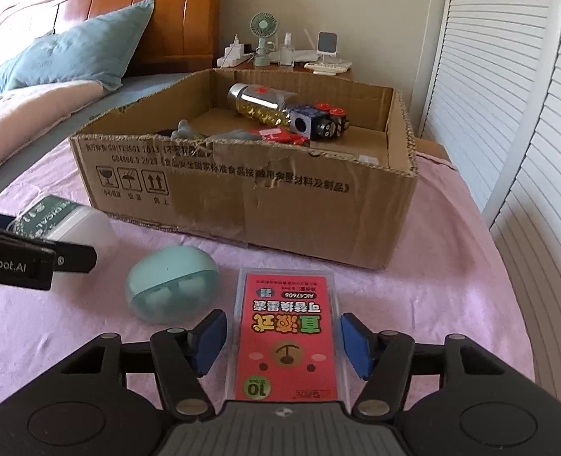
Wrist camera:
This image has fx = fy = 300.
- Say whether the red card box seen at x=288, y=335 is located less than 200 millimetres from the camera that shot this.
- Yes.
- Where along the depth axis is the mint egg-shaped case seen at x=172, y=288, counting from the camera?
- 15.9 centimetres.
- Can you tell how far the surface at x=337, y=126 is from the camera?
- 31.3 centimetres.
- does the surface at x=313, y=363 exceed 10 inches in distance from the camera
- No.
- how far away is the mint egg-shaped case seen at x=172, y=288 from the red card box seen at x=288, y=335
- 7.1 centimetres.
